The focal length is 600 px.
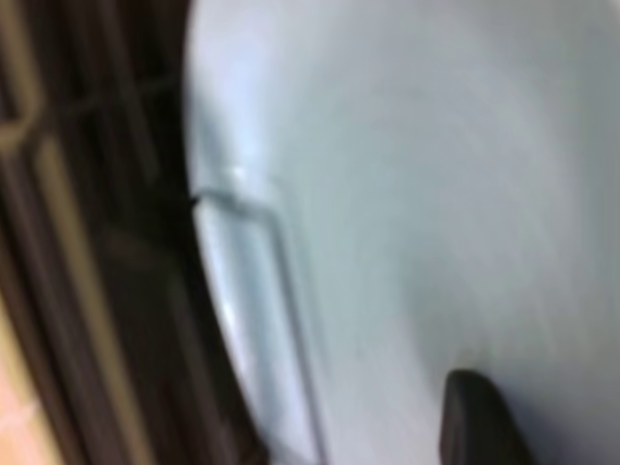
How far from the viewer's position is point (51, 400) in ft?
0.680

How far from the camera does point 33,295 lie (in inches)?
7.93

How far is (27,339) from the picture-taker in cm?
20.1

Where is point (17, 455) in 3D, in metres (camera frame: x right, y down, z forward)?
(-0.098, 0.075, 0.200)

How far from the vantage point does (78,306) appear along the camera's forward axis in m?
0.208

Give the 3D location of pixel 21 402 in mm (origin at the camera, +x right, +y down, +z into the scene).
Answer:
(-97, 57, 200)

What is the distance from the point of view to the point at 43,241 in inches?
7.96

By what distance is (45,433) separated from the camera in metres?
0.206

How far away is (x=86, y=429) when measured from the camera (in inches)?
8.47

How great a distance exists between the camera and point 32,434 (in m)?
0.203

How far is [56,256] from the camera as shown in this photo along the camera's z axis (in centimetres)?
20.5

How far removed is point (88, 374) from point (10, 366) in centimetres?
2.6

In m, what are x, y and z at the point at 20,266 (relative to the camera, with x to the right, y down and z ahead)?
(-0.095, 0.011, 0.198)
